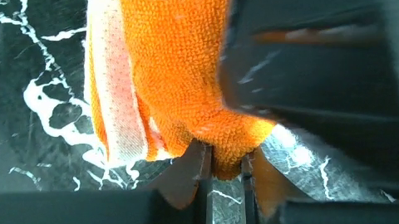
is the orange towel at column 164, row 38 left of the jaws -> yep
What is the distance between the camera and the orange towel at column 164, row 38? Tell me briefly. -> The depth of the orange towel at column 164, row 38 is 10.9 centimetres.
